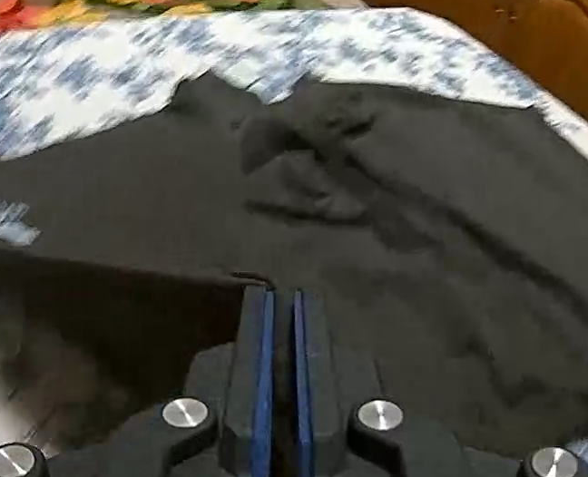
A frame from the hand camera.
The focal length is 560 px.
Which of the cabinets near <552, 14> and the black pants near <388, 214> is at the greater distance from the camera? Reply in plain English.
The cabinets, by depth.

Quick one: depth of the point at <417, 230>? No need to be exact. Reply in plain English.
Approximately 30 cm.

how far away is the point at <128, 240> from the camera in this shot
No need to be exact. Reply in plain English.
Its depth is about 26 cm.

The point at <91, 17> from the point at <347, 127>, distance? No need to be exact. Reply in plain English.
Approximately 92 cm.

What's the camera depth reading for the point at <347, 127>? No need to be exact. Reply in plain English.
Around 36 cm.

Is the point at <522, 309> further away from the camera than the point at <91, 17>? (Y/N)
N

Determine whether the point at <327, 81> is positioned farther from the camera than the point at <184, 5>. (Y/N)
N

